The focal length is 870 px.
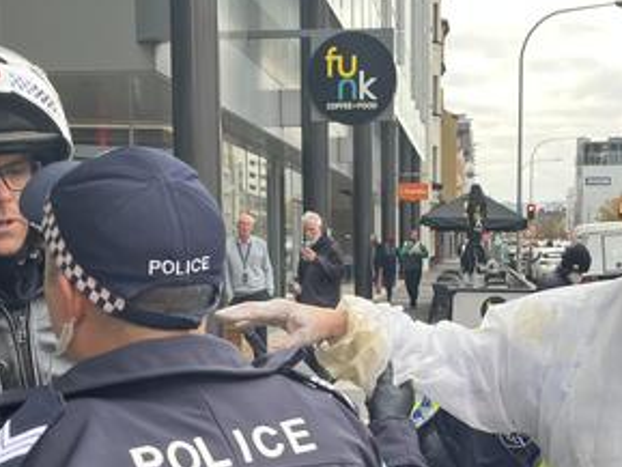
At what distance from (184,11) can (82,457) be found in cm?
509

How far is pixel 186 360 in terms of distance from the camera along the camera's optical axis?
1301 mm

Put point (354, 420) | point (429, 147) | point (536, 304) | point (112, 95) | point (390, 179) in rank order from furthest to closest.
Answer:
point (429, 147) → point (390, 179) → point (112, 95) → point (536, 304) → point (354, 420)

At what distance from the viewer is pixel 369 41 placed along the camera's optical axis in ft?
28.2

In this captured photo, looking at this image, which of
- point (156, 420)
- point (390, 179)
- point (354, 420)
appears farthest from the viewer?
point (390, 179)

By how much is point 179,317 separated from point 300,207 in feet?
59.8

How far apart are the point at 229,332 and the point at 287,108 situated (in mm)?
14497

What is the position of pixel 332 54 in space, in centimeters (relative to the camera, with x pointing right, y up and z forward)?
(22, 178, 866)

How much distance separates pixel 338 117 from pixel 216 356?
7.30 metres

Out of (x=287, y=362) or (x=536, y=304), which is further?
(x=536, y=304)

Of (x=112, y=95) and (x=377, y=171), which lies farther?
(x=377, y=171)

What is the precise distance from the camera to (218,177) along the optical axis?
20.5ft

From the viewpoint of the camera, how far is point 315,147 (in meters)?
16.4

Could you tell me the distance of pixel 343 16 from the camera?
19.8 meters

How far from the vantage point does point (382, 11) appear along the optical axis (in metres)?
28.7

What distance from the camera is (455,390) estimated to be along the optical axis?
202 centimetres

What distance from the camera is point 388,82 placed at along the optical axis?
8547 millimetres

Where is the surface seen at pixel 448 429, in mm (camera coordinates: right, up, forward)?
(409, -579, 2579)

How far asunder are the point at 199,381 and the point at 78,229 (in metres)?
0.29

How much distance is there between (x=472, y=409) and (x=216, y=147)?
429cm

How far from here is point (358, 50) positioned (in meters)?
8.59

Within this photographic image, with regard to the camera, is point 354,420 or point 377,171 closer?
point 354,420

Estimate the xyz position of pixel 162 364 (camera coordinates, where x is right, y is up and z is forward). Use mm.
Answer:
(-211, -188, 1281)
